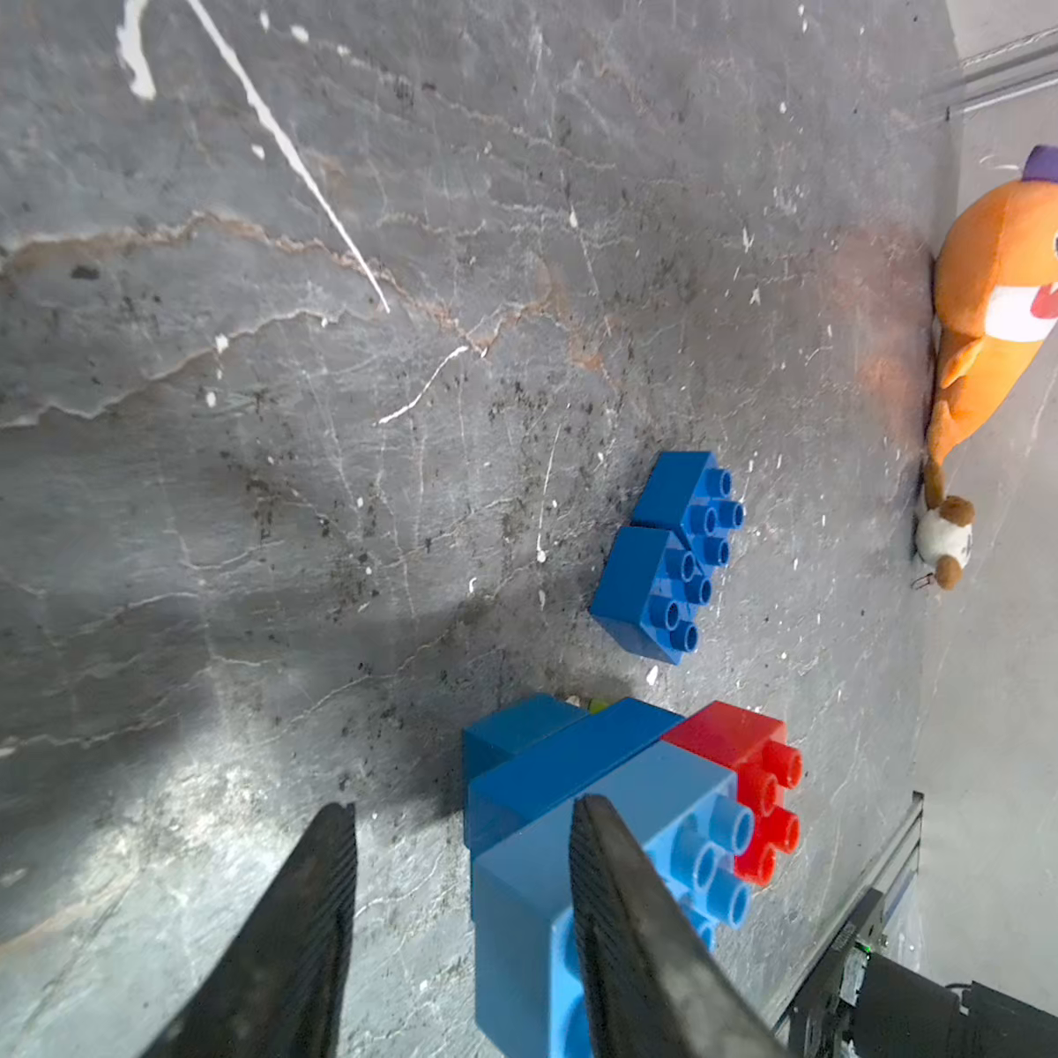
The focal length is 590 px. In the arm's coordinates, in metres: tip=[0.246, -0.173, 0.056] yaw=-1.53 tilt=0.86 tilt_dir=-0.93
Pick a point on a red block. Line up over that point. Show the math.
Red block: at (726, 742)
Going straight down, the gripper lands at: (322, 755)
Error right in the picture ≈ 0.082 m
Error up in the picture ≈ -0.005 m, after correcting for the viewing angle (in raw pixels, the point is above the landing spot)
Picture right, in the arm's axes = (cos(yaw), sin(yaw)) = (cos(-1.53), sin(-1.53)) = (0.041, -0.999)
Picture up, in the arm's axes = (-sin(yaw), cos(yaw)) = (0.999, 0.041)
Move = error right × picture right + error up × picture up = 0.082 × (0.041, -0.999) + (-0.005) × (0.999, 0.041) = (-0.002, -0.082) m
Target = tip + move = (0.246, -0.173) + (-0.002, -0.082) = (0.244, -0.255) m
Length of the move = √((-0.002)² + (-0.082)²) = 0.082 m
Already lined up (within 0.02 m)? 0.082 ≥ 0.02, so no
